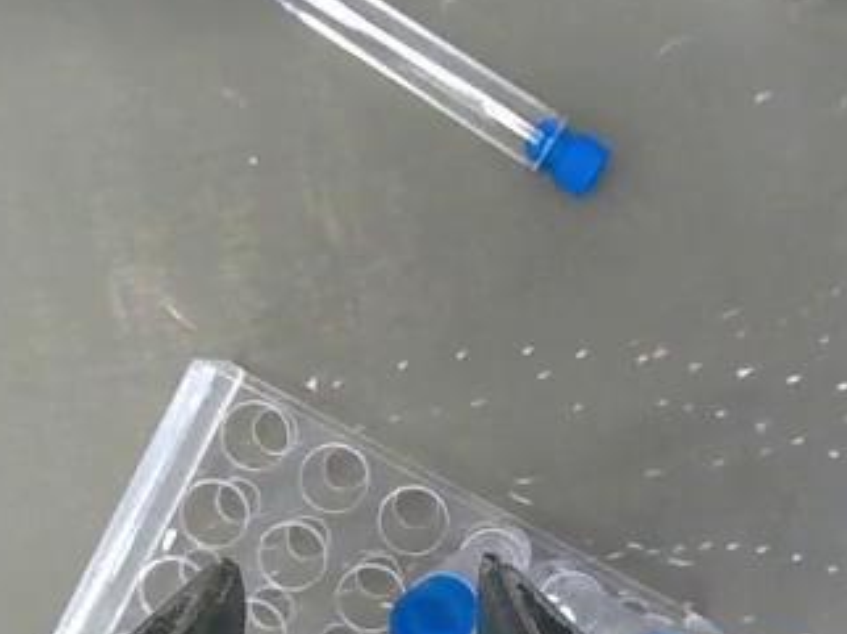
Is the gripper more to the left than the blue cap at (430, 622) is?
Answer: Yep
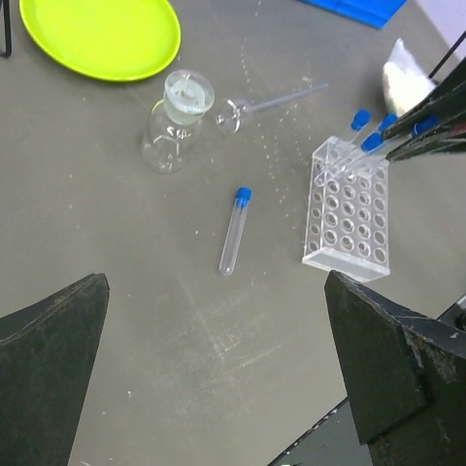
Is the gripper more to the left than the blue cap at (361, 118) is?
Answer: Yep
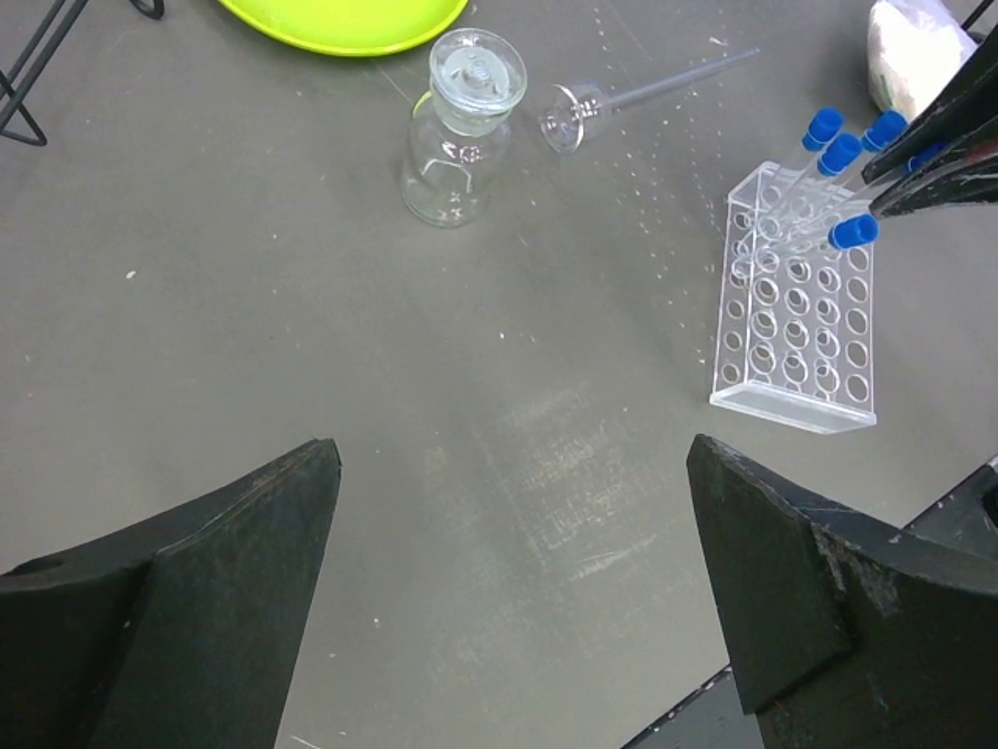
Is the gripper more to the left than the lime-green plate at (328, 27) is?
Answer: Nope
